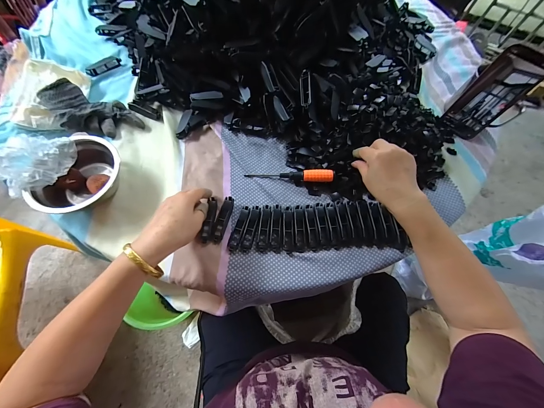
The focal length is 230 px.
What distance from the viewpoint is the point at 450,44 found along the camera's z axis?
628 millimetres

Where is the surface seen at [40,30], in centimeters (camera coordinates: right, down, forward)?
(-57.0, -42.8, 56.5)

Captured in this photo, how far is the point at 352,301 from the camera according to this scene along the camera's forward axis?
57.5 centimetres

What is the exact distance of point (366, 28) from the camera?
1.498 ft

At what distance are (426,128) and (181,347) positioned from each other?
3.827ft

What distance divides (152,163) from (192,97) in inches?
5.98

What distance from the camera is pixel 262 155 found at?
0.438 meters

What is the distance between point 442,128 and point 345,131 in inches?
10.07

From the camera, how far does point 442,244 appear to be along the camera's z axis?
0.984 feet

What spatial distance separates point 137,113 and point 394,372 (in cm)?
79.6

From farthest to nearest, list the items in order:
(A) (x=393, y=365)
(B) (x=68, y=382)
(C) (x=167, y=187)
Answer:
(A) (x=393, y=365) > (C) (x=167, y=187) > (B) (x=68, y=382)

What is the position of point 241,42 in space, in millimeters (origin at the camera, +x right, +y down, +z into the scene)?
(-55, -293, 415)

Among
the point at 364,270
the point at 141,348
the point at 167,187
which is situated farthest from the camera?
the point at 141,348

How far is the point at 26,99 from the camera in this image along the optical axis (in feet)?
1.384

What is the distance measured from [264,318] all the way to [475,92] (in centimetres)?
65.1

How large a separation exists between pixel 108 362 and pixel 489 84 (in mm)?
1492

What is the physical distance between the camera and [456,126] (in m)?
0.484

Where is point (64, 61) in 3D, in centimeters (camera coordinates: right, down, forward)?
(-46.1, -31.8, 51.0)

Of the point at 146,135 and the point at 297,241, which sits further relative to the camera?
the point at 146,135

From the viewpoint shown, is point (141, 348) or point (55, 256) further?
point (55, 256)

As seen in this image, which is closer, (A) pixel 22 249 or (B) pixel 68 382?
(B) pixel 68 382

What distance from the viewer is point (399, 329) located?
0.576 metres

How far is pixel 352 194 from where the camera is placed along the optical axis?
1.342 feet
